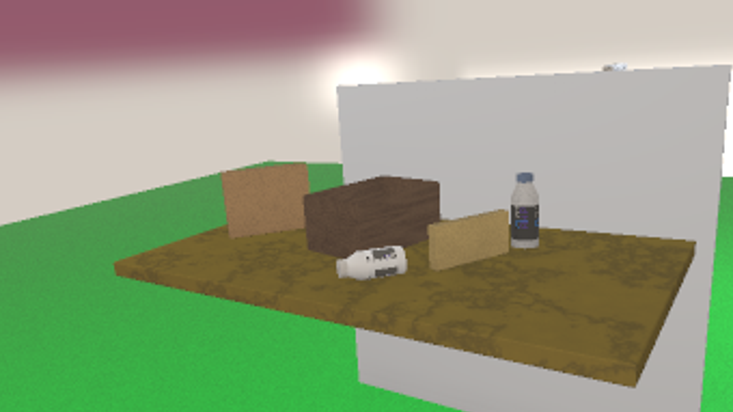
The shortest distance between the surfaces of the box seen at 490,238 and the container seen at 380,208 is 11.9 centimeters.
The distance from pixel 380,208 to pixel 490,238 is 20.6 centimeters.
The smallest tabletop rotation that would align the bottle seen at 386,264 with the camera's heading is 74 degrees.
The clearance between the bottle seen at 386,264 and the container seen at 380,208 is 5.7 centimeters.
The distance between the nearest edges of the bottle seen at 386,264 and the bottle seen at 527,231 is 23.7 centimeters.
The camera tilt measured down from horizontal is 13 degrees.
